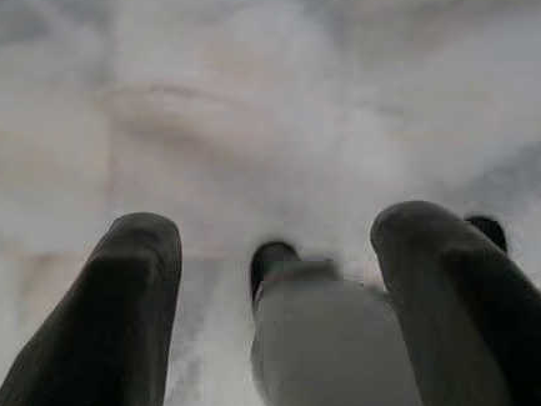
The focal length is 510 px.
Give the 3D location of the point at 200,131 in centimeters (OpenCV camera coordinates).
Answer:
(-8.4, -8.5, 60.7)

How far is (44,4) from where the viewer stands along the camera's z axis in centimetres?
59.6

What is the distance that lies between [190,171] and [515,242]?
402mm

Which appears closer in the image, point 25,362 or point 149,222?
point 25,362

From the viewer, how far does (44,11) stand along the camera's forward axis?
0.596 meters

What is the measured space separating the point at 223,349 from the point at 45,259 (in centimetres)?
24.6

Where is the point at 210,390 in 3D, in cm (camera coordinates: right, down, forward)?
(-7.5, 23.3, 63.0)

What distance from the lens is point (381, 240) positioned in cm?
10.5

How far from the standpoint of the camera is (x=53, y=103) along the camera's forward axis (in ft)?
1.979

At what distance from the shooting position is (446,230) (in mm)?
87

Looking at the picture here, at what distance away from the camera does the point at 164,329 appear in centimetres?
8.2

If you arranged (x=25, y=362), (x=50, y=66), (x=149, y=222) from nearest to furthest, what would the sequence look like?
(x=25, y=362) → (x=149, y=222) → (x=50, y=66)

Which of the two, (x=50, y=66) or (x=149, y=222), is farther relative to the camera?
(x=50, y=66)

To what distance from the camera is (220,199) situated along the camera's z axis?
0.613 meters

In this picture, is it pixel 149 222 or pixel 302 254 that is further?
pixel 302 254

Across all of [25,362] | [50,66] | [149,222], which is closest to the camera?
[25,362]

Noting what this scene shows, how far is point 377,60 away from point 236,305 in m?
0.339

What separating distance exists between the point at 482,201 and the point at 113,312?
62.1 cm

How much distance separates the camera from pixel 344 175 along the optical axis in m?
0.614

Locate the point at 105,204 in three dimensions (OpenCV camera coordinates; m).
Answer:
(-0.201, 0.002, 0.611)

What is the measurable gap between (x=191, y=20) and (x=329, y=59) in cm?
16.9

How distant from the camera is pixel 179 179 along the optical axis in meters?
0.610

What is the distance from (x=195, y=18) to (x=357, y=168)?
26.3 cm
